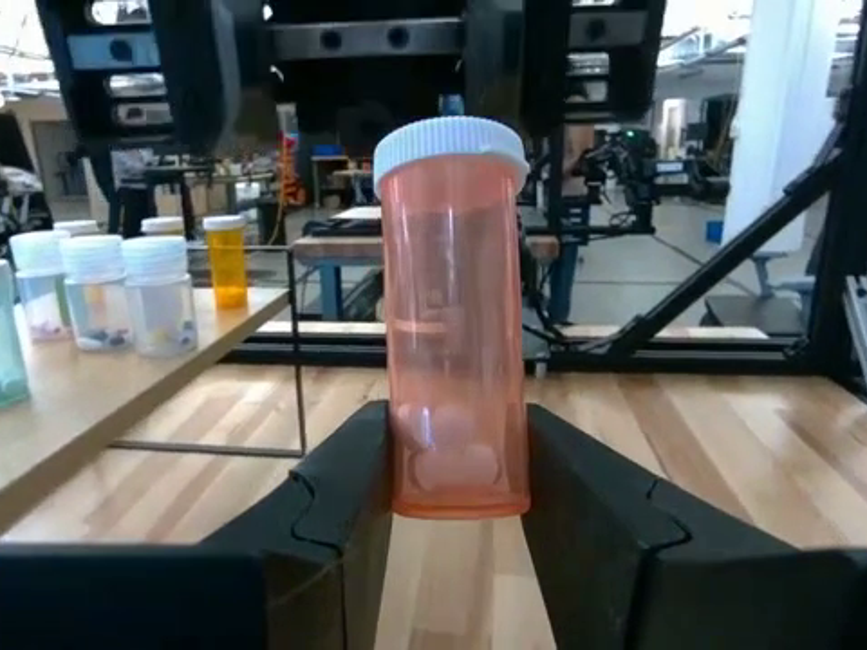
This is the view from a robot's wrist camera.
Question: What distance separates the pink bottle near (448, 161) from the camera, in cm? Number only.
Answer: 9.8

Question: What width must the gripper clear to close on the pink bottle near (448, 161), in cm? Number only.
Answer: 2.2

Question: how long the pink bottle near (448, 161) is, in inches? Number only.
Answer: 2.6

